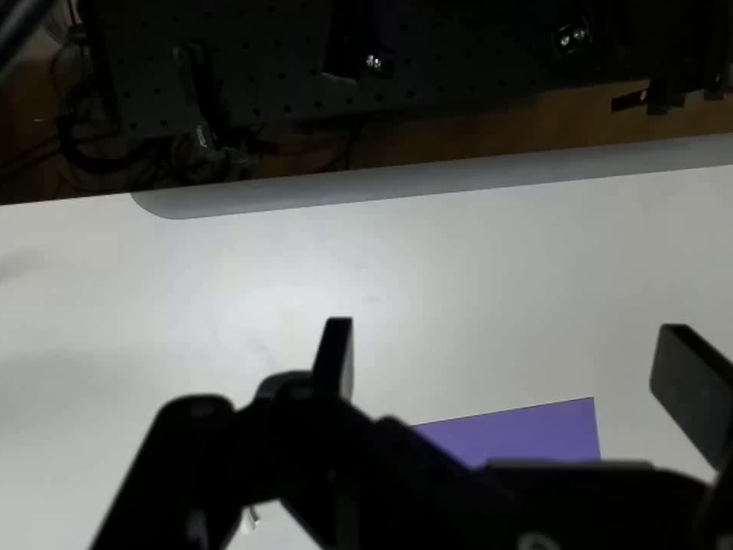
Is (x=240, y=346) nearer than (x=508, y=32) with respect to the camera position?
No

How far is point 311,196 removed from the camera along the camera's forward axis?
63.0 cm

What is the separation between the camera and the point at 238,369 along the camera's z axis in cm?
67.9

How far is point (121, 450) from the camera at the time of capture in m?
0.710

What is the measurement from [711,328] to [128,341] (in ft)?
2.271

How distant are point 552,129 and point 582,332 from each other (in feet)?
3.269

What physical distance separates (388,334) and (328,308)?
0.077 metres

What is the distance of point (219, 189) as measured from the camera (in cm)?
64.7

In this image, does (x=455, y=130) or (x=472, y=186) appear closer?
(x=472, y=186)

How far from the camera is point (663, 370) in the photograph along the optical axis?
0.496ft

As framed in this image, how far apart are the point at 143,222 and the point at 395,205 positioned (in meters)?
0.283

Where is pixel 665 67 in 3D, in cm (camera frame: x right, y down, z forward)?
(31.8, -22.1, 57.9)

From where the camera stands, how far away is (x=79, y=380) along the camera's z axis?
0.691m

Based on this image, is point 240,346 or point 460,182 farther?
point 240,346

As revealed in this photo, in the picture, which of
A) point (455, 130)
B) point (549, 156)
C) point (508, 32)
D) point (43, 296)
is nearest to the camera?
point (508, 32)

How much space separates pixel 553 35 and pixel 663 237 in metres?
0.259

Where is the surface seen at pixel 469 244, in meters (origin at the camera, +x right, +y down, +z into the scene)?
(0.118, -0.034, 0.634)

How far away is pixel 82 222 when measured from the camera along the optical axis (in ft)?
2.129

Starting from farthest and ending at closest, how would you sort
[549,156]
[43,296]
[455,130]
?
[455,130] > [43,296] > [549,156]

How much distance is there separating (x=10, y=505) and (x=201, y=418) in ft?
2.617

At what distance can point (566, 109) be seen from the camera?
4.870ft

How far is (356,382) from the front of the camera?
26.62 inches

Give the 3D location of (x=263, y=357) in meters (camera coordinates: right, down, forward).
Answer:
(-0.121, 0.099, 0.674)
